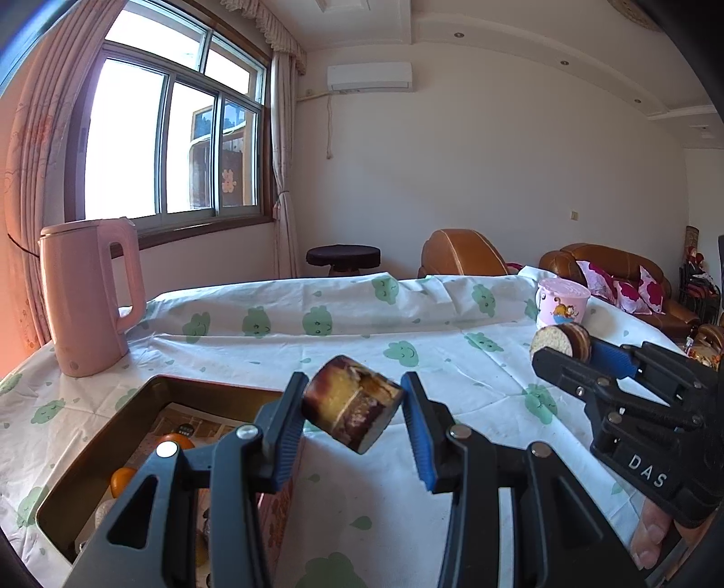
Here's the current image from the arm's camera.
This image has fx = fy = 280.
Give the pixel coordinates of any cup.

(x=562, y=304)

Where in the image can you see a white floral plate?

White floral plate not visible

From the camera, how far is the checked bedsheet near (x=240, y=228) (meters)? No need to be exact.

Not in view

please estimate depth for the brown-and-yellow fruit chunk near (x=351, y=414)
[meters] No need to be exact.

0.09

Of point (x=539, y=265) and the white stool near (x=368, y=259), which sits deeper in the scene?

Not in view

